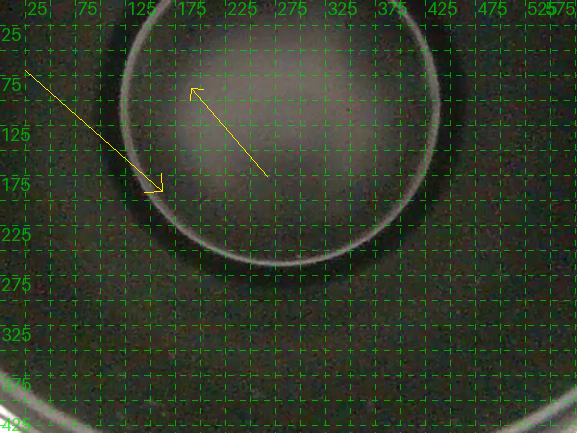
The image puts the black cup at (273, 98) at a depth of 12.4 cm.
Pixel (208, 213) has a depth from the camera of 12.6 cm.
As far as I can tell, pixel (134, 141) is 12.7 cm from the camera.
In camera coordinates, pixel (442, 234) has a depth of 10.7 cm.
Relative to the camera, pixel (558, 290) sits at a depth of 7.3 cm.
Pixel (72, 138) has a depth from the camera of 10.0 cm.
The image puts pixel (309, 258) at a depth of 12.6 cm.
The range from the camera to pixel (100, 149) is 10.9 cm.
